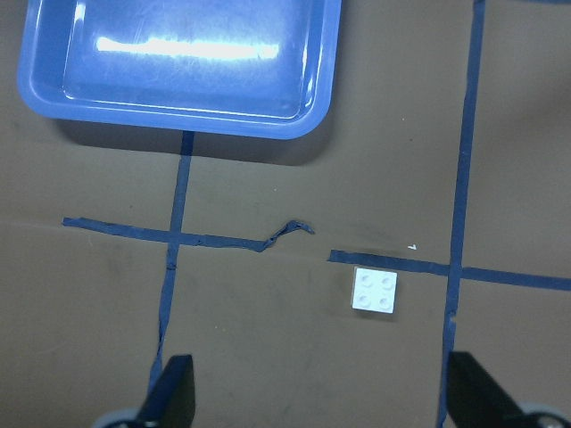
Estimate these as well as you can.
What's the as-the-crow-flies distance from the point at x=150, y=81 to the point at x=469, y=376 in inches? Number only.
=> 13.5
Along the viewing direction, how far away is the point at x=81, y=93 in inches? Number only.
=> 14.6
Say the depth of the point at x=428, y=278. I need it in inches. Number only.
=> 13.5
